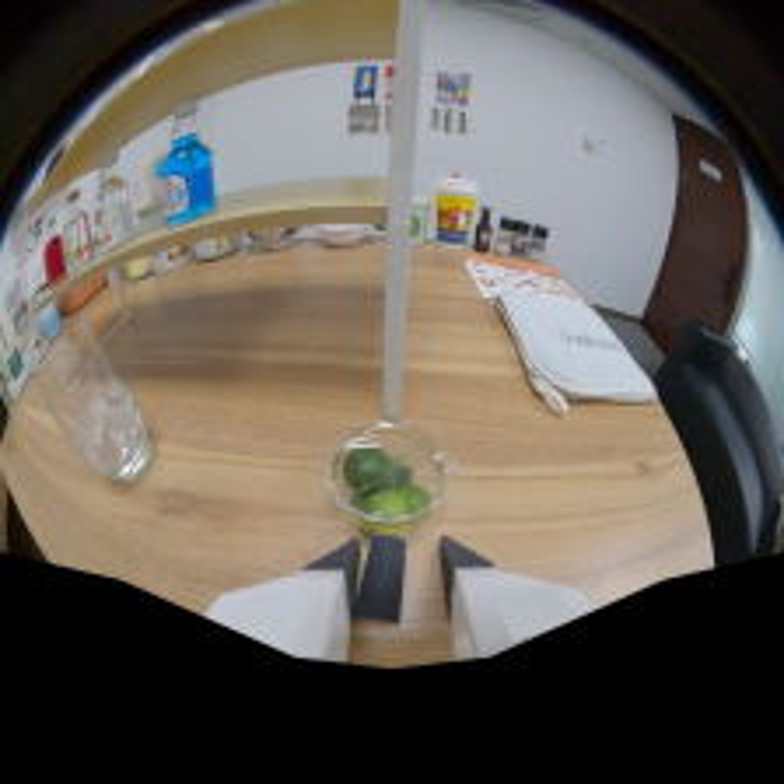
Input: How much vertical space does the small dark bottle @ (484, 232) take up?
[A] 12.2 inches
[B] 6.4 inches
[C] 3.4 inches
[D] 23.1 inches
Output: C
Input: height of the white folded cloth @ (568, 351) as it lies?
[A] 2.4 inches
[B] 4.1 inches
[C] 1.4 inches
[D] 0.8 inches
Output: D
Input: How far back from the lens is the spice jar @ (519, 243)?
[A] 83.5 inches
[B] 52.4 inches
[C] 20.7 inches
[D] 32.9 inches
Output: C
